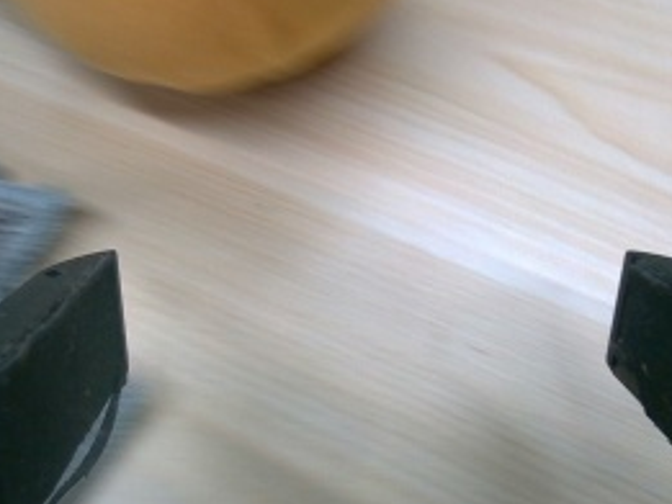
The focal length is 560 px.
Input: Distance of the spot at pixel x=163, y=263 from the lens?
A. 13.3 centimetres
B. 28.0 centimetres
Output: A. 13.3 centimetres
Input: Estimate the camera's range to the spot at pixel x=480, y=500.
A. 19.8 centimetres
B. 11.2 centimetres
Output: B. 11.2 centimetres
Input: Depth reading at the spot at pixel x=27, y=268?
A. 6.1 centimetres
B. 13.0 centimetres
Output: B. 13.0 centimetres
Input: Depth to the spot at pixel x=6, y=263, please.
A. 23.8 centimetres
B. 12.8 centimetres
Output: B. 12.8 centimetres
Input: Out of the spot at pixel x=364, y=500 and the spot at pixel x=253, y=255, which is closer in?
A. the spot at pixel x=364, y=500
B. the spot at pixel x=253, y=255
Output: A. the spot at pixel x=364, y=500
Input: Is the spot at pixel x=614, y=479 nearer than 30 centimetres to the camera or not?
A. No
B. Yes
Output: B. Yes
